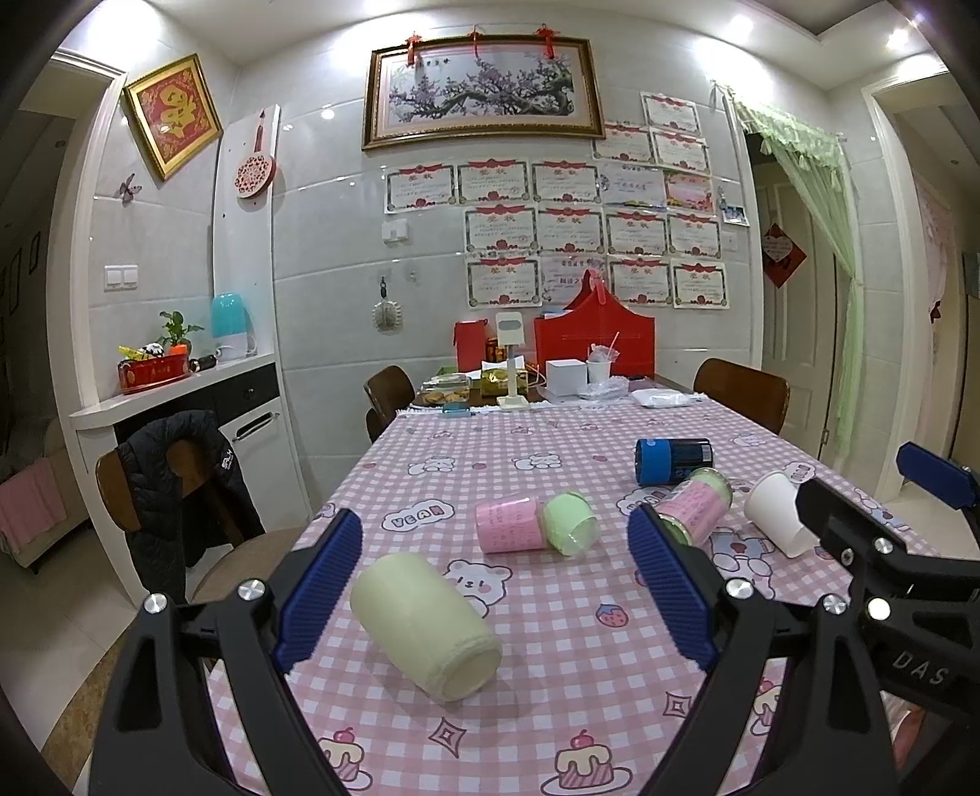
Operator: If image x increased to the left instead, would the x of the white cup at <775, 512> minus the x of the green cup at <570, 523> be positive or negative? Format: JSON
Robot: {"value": "negative"}
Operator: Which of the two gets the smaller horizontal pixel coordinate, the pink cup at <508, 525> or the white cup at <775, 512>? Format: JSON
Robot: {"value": "the pink cup"}
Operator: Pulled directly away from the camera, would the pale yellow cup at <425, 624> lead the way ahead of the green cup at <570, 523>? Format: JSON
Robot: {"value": "no"}
